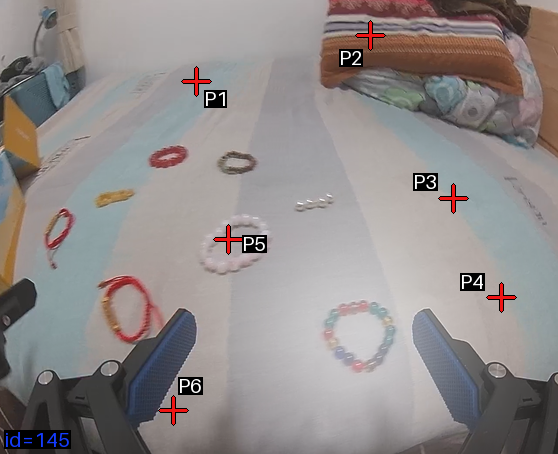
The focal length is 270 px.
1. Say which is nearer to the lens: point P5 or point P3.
point P5
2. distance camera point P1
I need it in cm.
about 87.6 cm
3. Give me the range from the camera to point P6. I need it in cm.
about 15.6 cm
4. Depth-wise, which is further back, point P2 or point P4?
point P2
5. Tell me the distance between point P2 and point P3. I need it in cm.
about 64.6 cm
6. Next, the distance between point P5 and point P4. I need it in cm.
about 30.7 cm
